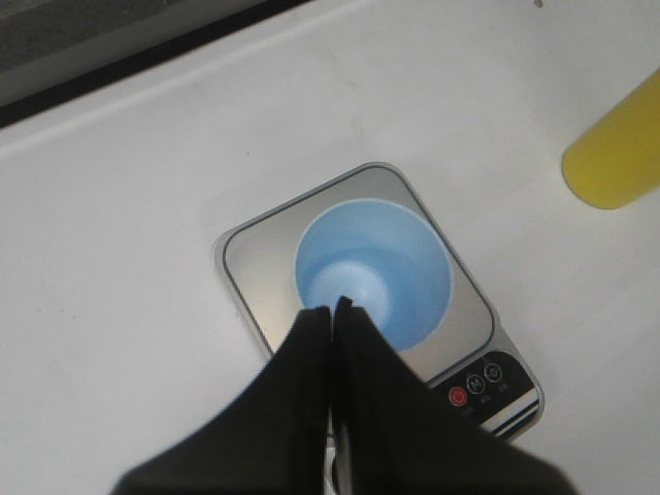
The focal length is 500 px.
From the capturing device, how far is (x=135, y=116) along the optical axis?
0.382m

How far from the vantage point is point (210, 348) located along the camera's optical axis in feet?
1.090

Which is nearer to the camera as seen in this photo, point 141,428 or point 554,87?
point 141,428

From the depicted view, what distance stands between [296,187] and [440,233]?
112mm

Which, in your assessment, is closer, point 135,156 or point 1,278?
point 1,278

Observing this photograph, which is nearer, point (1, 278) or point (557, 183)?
point (1, 278)

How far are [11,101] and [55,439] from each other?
232 millimetres

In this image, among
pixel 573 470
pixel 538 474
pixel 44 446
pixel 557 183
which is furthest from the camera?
pixel 557 183

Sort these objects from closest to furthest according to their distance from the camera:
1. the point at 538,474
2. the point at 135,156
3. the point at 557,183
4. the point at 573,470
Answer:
the point at 538,474 → the point at 573,470 → the point at 135,156 → the point at 557,183

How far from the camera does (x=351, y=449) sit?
0.083m

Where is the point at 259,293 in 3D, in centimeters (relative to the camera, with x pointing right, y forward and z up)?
(-4.4, 31.1, -4.2)

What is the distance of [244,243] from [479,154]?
0.205m

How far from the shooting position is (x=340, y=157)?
15.34 inches

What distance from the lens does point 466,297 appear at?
325 mm

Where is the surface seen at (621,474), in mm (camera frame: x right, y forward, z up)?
(191, 334, -164)

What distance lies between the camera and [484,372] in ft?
1.066

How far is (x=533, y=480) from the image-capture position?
0.185 feet

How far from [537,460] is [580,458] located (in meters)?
0.330

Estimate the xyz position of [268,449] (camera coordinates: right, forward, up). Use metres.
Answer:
(-0.008, 0.063, -0.028)

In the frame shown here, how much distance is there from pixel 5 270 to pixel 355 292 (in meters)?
0.229

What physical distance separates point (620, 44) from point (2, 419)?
55.9 cm

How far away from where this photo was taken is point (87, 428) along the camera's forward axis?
30.9cm

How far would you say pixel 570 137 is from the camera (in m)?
0.420
